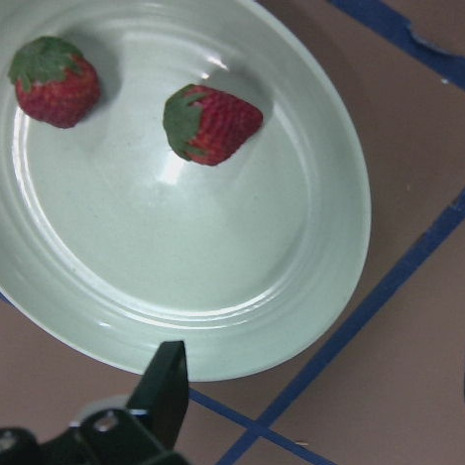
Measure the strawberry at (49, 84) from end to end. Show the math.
True size ≈ 3.1 cm
Edges: (23, 111), (81, 53)
Size in pixels = √((81 − 23)² + (111 − 53)²) = 82 px
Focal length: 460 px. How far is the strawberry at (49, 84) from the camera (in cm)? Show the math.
Depth = focal length × true size / size in pixels = 460 × 3.1 / 82 = 17.4 cm
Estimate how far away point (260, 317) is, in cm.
23.4
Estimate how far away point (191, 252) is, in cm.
22.9
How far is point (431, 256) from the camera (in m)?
0.216
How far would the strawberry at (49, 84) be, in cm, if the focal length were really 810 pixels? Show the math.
Depth = focal length × true size / size in pixels = 810 × 3.1 / 82 = 30.6 cm
